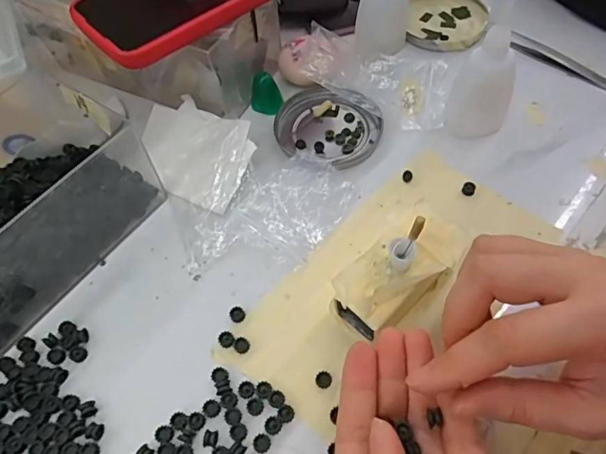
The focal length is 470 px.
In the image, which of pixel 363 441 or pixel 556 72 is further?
pixel 556 72

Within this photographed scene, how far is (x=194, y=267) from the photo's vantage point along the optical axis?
12.01 inches

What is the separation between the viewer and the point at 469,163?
1.084 feet

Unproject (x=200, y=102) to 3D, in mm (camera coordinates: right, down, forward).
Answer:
(-75, -92, 356)

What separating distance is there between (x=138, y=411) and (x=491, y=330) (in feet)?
0.617

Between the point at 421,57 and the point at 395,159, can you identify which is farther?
the point at 421,57

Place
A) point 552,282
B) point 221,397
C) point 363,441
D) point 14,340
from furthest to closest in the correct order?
point 14,340
point 221,397
point 363,441
point 552,282

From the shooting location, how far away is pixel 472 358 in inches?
7.13

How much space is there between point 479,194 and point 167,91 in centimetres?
25.5

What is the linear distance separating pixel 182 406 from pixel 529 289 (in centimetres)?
18.5

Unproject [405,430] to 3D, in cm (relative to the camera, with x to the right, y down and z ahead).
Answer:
(4.6, 9.2, 20.9)

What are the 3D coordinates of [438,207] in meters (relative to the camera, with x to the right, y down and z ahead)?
(0.092, -0.013, 0.315)

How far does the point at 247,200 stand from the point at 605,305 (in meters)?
0.212

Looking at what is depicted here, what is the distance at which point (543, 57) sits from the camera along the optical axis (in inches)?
14.96

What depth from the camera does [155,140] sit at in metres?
0.348

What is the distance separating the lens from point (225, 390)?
0.259m

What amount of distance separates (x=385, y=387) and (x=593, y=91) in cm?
29.8

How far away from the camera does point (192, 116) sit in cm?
35.3

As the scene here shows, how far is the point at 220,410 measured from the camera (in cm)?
25.5

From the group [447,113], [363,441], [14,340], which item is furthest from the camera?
[447,113]

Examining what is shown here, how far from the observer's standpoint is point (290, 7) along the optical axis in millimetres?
419

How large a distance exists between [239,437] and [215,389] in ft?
0.093

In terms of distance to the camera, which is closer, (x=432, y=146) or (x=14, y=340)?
(x=14, y=340)
